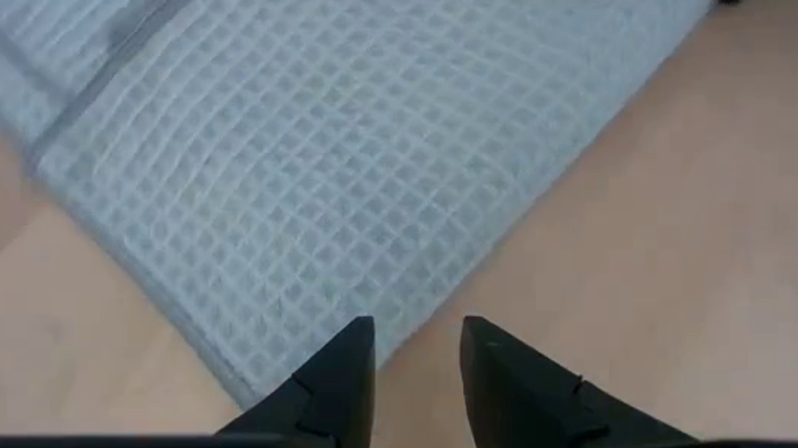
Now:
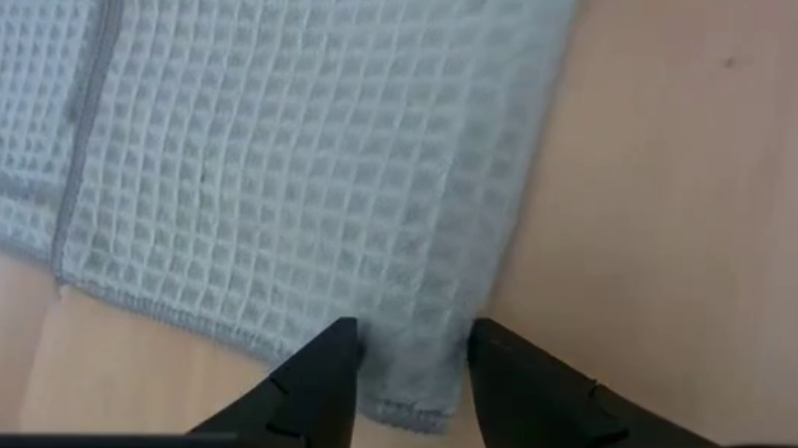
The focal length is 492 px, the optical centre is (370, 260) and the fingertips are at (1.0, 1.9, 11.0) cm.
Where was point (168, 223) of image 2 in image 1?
[159, 178]
